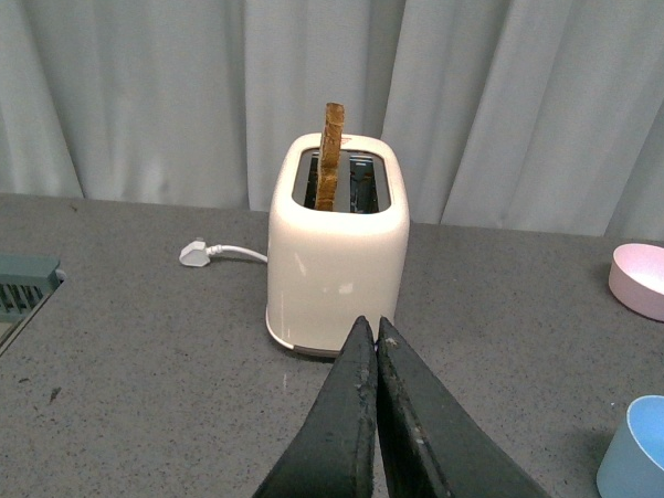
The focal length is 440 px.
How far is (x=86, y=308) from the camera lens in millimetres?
491

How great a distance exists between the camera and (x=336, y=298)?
399mm

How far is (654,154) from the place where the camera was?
0.642m

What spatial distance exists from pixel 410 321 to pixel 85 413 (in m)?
0.339

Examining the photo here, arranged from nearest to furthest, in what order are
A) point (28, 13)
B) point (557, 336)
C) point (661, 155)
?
point (557, 336) < point (28, 13) < point (661, 155)

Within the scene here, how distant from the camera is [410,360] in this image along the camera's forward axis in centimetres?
8.3

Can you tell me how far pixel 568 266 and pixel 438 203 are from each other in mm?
206

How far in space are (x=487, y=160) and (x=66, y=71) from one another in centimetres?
60.6

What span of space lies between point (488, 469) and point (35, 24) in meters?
0.729

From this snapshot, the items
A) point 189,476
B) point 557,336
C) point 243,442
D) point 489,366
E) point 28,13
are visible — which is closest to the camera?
point 189,476

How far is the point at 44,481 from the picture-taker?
0.331 metres

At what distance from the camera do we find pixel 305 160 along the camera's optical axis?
0.466 metres

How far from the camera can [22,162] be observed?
0.665m

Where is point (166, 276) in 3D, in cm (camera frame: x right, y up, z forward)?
(-20.8, -3.5, 54.9)

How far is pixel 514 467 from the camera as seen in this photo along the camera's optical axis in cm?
6.1

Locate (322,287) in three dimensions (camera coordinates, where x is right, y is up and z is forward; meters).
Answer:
(-0.009, -0.034, 0.394)

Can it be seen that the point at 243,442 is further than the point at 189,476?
Yes

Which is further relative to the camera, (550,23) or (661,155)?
(661,155)

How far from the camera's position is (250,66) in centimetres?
58.1

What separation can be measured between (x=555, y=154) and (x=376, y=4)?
0.325m

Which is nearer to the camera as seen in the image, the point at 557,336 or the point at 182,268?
the point at 557,336

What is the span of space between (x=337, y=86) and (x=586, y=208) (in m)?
0.422

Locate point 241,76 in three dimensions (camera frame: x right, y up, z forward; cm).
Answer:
(-12.5, 23.7, 60.6)
